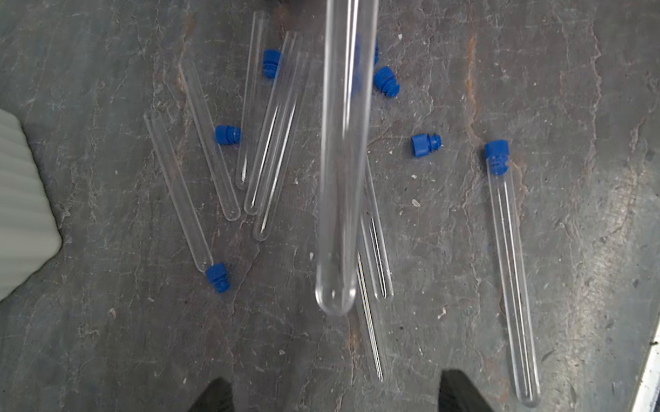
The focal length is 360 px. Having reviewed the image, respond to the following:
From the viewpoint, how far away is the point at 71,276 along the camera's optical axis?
1.112 feet

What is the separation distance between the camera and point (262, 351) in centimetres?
28.0

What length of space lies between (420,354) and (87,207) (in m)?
0.323

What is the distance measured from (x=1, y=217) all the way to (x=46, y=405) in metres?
0.159

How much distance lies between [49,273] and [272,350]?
0.236 metres

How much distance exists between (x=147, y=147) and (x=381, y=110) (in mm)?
220

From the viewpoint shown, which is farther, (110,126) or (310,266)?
(110,126)

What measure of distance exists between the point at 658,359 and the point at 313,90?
0.948 feet

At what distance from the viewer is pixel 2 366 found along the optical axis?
0.342m

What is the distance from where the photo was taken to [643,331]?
221 millimetres

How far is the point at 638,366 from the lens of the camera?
21.9 cm

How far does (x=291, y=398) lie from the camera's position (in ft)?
0.882

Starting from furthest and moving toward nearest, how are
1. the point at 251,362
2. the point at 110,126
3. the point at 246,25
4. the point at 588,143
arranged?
the point at 110,126 → the point at 246,25 → the point at 251,362 → the point at 588,143

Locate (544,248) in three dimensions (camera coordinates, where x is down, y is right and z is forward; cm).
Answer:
(2.6, 14.4, 24.1)

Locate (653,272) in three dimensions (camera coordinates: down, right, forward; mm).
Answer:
(39, 201, 224)

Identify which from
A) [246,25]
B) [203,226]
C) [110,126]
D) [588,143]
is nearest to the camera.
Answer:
[588,143]

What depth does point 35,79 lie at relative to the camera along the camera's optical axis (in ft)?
1.294

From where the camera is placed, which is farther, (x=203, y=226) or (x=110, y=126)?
(x=110, y=126)

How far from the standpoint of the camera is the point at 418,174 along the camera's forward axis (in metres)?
0.270

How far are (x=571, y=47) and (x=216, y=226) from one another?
0.302m

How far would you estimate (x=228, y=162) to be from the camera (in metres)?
0.313

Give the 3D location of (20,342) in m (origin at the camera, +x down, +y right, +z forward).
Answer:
(0.119, -0.288, 0.342)

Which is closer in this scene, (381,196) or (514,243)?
(514,243)
